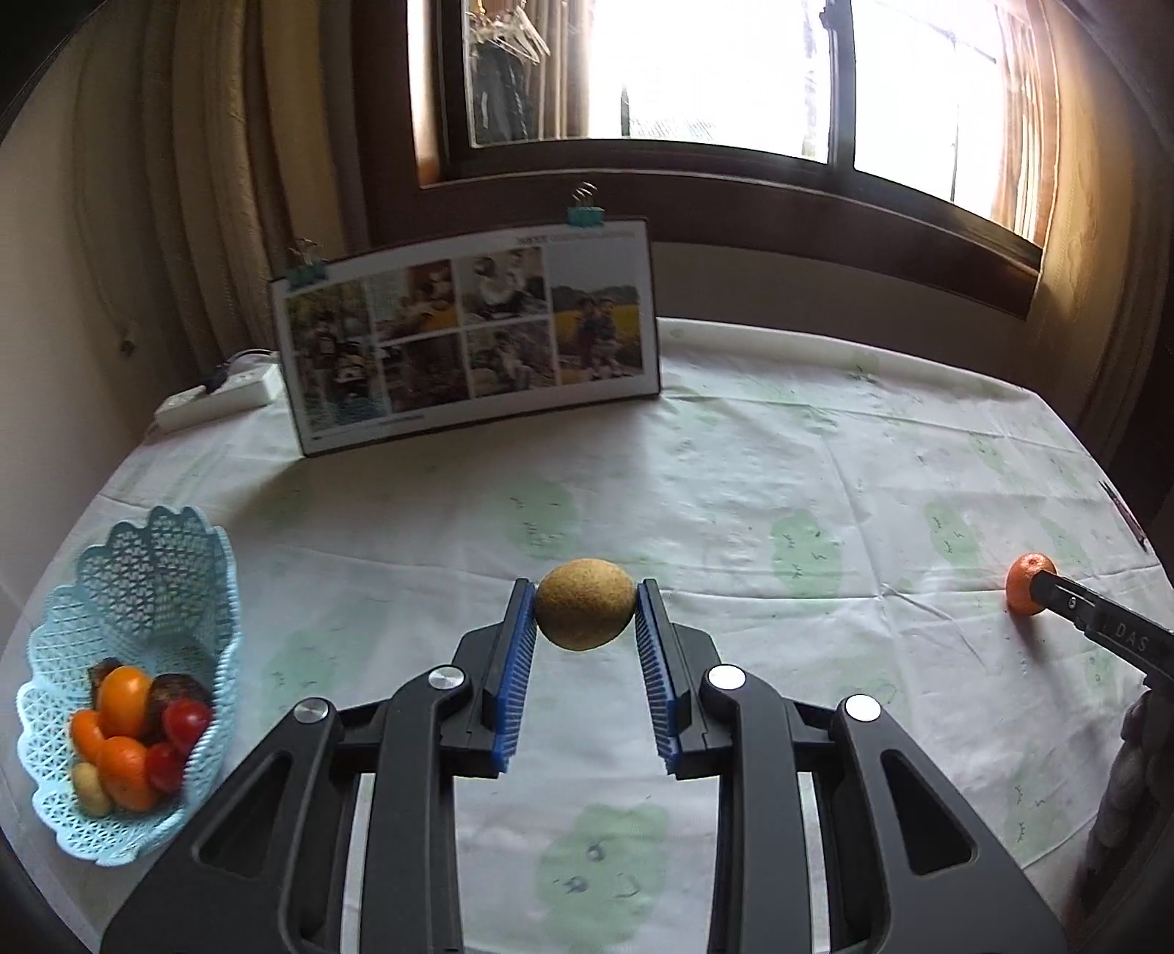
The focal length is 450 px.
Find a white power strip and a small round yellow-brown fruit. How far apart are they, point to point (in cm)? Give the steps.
White power strip: at (250, 389), depth ≈ 37.3 cm
Small round yellow-brown fruit: at (585, 604), depth ≈ 10.7 cm
Difference in the image plane ≈ 37.2 cm
Depth difference = 37.3 − 10.7 = 26.6 cm
Total distance = √(difference in the image plane² + depth difference²) = √(37.2² + 26.6²) = 45.7 cm
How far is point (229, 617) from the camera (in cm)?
13.8
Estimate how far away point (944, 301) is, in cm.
55.6
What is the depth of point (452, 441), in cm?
31.7
